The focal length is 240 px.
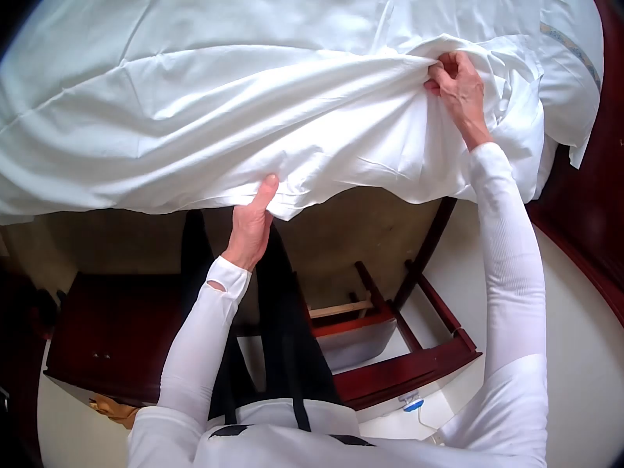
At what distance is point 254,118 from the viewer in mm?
252

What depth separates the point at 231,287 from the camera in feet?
0.992

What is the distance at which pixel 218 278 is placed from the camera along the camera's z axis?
30.0 cm

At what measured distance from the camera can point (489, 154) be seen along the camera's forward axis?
20.9cm

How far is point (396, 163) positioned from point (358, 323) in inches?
34.02

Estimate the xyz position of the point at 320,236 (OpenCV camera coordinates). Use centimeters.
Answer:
(4.0, 1.0, 114.1)

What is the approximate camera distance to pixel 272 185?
0.313 meters

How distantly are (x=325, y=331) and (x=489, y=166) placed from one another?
35.32 inches

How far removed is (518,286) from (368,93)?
0.952 feet

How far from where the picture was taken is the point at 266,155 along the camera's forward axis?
29.0cm

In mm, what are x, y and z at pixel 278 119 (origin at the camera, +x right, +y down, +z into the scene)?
(-41, -136, 262)

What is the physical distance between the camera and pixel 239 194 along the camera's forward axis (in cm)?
31.9

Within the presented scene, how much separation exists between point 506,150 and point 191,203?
49.3 cm

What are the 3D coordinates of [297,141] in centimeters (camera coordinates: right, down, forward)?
(-1.9, -11.2, 27.9)

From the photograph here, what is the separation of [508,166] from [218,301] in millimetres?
400

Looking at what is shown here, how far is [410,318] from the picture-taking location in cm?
139.1

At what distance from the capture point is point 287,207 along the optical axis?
30.8 cm

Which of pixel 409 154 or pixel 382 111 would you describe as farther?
pixel 409 154

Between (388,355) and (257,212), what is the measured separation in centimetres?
127.4
